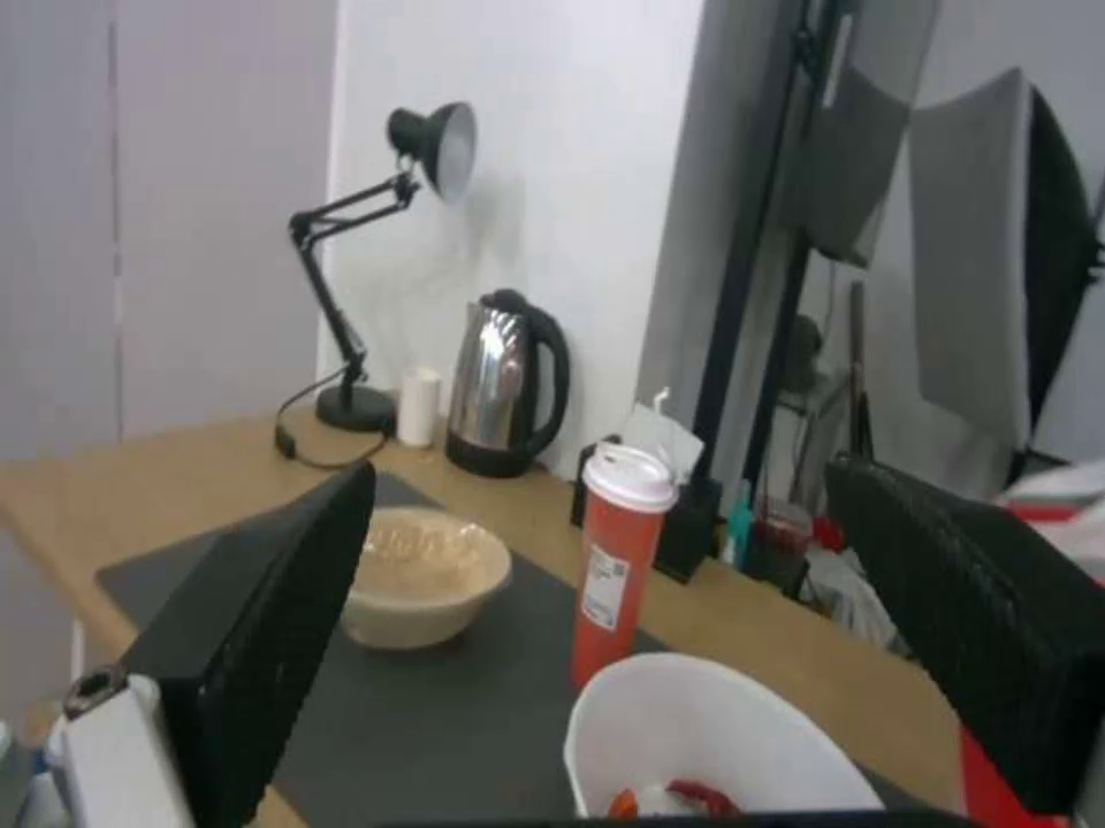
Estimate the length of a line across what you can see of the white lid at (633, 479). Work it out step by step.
Actual span: about 8.8 cm
Opposite edges: (588, 460), (676, 498)
Span in pixels = sqrt((676 - 588)^2 + (498 - 460)^2) = 96 px
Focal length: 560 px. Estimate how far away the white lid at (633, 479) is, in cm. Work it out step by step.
Distance = focal length * actual span / span in pixels = 560 * 8.8 / 96 = 51.3 cm
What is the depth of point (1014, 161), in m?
1.282
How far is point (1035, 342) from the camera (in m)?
1.456
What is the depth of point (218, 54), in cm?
113.5
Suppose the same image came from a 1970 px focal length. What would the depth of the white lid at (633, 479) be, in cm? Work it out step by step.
Distance = focal length * actual span / span in pixels = 1970 * 8.8 / 96 = 180.6 cm
